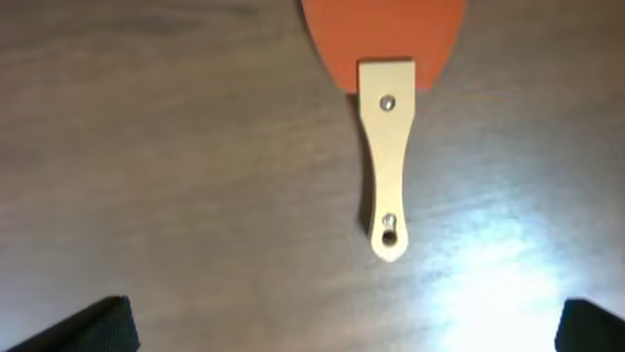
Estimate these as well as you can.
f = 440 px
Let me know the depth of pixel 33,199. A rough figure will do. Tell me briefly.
It's 30 cm away.

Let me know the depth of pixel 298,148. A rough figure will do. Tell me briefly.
It's 29 cm away.

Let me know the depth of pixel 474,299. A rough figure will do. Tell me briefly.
It's 32 cm away.

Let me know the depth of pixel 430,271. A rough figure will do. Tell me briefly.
It's 31 cm away.

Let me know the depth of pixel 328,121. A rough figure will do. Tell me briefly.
It's 28 cm away.

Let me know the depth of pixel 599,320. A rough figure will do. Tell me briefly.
It's 8 cm away.

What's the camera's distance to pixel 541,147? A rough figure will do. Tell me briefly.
About 29 cm from the camera.

